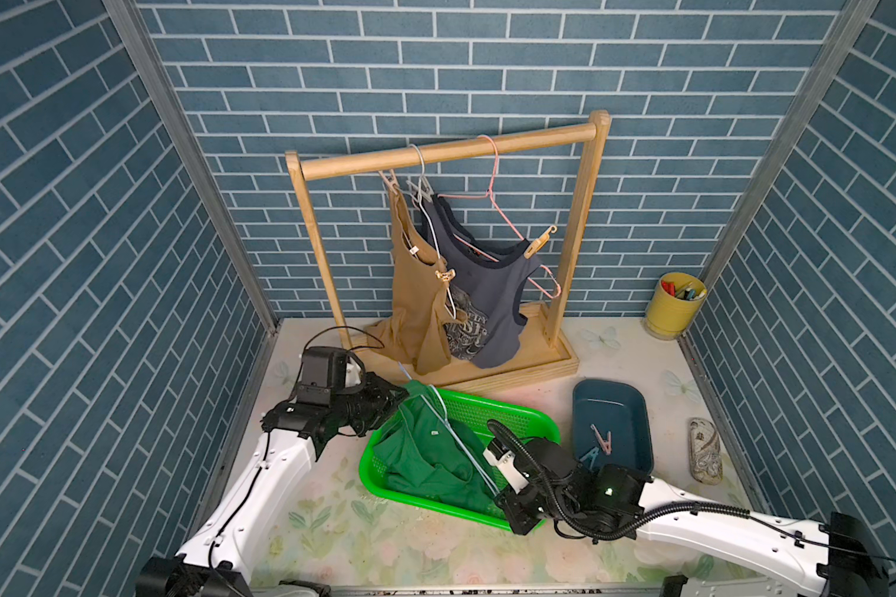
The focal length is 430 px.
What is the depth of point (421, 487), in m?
0.853
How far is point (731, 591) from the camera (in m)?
0.574
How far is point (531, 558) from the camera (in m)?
0.831
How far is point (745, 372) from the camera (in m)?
1.017
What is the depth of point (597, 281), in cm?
116.8
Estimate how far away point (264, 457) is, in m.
0.514
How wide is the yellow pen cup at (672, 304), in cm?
12.7
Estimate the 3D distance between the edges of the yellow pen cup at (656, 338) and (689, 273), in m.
0.183
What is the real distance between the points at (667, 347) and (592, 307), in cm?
22.8
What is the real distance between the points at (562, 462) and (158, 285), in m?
0.783
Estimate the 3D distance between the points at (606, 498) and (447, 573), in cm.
41.1
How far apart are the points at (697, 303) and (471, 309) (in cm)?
58.9
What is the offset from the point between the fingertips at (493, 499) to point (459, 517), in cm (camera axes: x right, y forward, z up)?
-6.0, 1.8, -3.8
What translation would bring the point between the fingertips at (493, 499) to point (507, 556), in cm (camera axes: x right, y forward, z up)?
3.2, 6.9, -13.2
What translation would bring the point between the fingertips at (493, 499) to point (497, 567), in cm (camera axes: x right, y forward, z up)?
1.1, 5.6, -14.6
